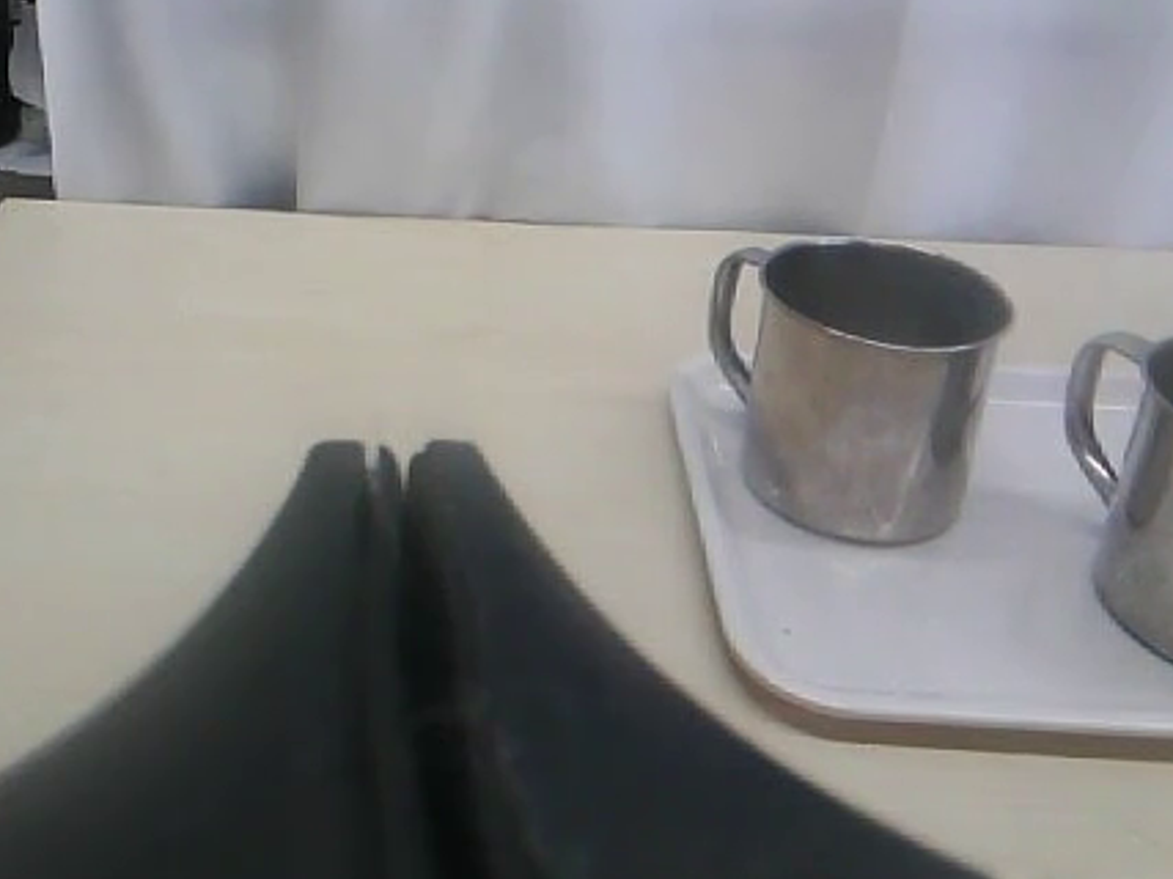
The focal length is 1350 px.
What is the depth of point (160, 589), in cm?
47.4
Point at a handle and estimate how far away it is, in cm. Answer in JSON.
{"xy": [1086, 372], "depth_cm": 53.5}
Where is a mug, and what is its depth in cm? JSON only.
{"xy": [861, 391], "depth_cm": 47.7}
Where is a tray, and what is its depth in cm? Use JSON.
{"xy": [971, 630], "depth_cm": 46.0}
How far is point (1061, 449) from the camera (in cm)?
56.2
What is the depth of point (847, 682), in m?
0.44
